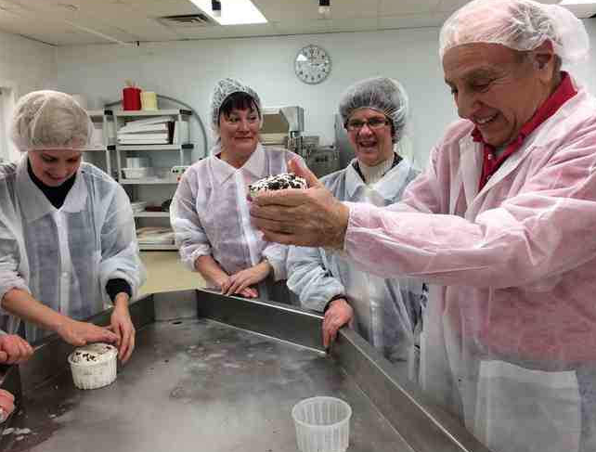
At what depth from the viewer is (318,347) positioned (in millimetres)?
1469

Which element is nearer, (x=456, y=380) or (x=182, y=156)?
(x=456, y=380)

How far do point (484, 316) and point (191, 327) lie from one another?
1033 millimetres

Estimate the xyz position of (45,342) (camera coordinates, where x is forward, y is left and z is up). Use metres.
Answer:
(1.35, 0.70, -0.33)

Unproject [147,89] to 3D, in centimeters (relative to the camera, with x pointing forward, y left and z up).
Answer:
(580, 180, 163)

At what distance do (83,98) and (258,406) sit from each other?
17.6 ft

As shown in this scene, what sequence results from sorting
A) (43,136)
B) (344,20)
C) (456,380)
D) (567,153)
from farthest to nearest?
(344,20) → (43,136) → (456,380) → (567,153)

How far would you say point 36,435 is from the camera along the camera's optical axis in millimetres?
1072

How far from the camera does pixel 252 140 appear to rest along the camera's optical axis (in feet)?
6.70

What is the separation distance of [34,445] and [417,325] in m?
1.08

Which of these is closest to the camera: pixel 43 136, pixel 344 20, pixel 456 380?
pixel 456 380

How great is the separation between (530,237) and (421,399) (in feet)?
1.30

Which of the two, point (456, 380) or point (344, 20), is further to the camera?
point (344, 20)

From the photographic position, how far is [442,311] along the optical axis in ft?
3.81

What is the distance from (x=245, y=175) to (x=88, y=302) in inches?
30.7

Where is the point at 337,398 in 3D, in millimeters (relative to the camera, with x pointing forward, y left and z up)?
(1122, -91, -397)

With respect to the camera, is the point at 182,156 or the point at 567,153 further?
the point at 182,156

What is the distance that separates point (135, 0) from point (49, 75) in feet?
7.94

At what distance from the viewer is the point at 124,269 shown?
5.63 ft

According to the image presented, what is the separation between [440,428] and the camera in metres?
0.89

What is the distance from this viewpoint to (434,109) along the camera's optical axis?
5.36 meters

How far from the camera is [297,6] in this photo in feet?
14.3

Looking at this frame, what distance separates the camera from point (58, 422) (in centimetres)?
113
